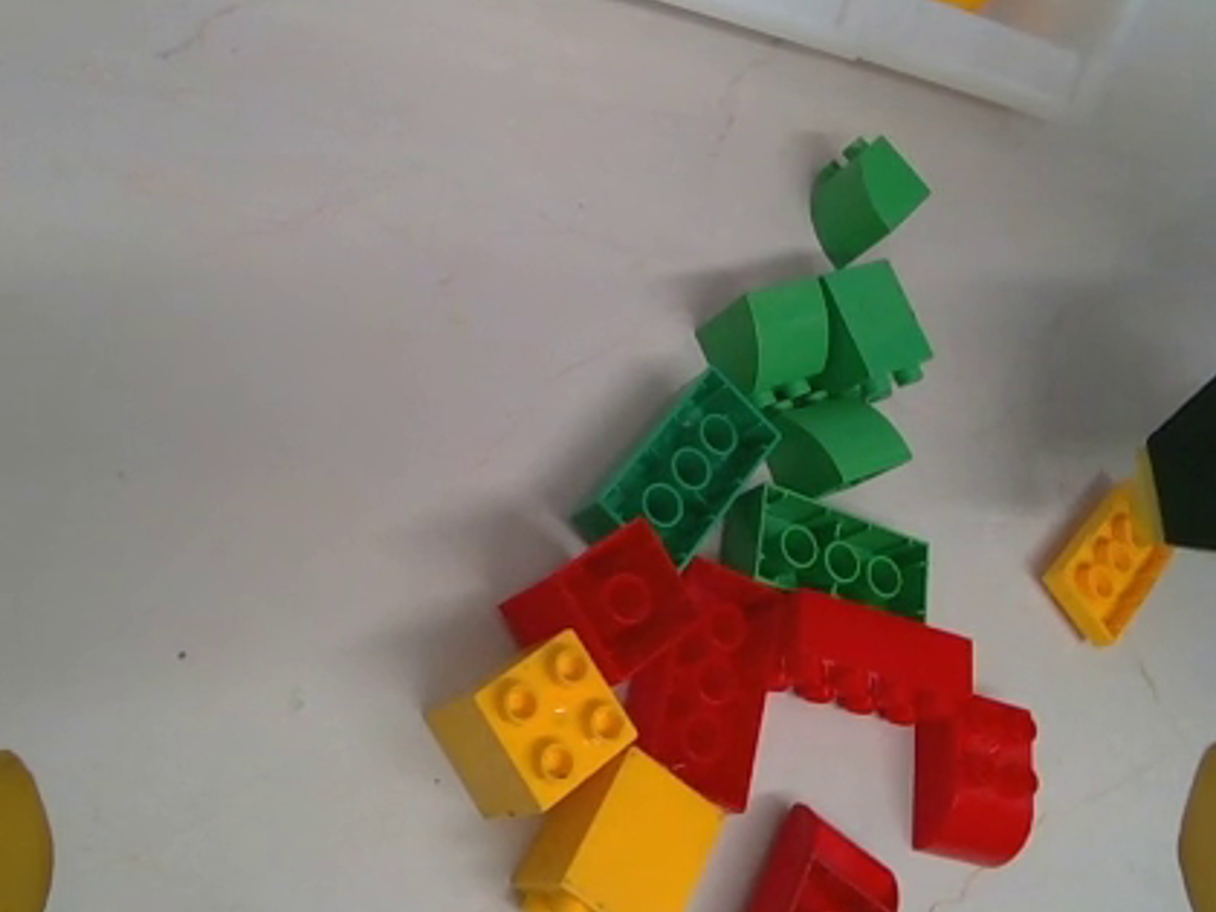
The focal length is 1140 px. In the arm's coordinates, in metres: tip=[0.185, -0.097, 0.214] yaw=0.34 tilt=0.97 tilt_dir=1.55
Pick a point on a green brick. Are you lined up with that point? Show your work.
Green brick: at (786, 542)
Where the gripper would land if lowered straight down: (210, 877)
Offset right in the image ~ 0.154 m
Offset up in the image ~ 0.093 m
Image right, in the arm's axes = (cos(yaw), sin(yaw)) = (cos(0.34), sin(0.34)) = (0.943, 0.333)
Image up, in the arm's axes = (-sin(yaw), cos(yaw)) = (-0.333, 0.943)
Move = offset right * image right + offset up * image up = 0.154 * (0.943, 0.333) + 0.093 * (-0.333, 0.943) = (0.114, 0.139) m
Target = tip + move = (0.185, -0.097) + (0.114, 0.139) = (0.299, 0.042) m
Distance to move = sqrt(0.114**2 + 0.139**2) = 0.180 m
Lined up (within 0.02 m)? 0.180 >= 0.02, so no
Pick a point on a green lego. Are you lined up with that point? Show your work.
Green lego: at (696, 458)
Where the gripper would land if lowered straight down: (210, 877)
Offset right in the image ~ 0.119 m
Offset up in the image ~ 0.112 m
Image right, in the arm's axes = (cos(yaw), sin(yaw)) = (cos(0.34), sin(0.34)) = (0.943, 0.333)
Image up, in the arm's axes = (-sin(yaw), cos(yaw)) = (-0.333, 0.943)
Move = offset right * image right + offset up * image up = 0.119 * (0.943, 0.333) + 0.112 * (-0.333, 0.943) = (0.075, 0.145) m
Target = tip + move = (0.185, -0.097) + (0.075, 0.145) = (0.260, 0.048) m
Distance to move = sqrt(0.075**2 + 0.145**2) = 0.163 m
Lined up (within 0.02 m)? 0.163 >= 0.02, so no
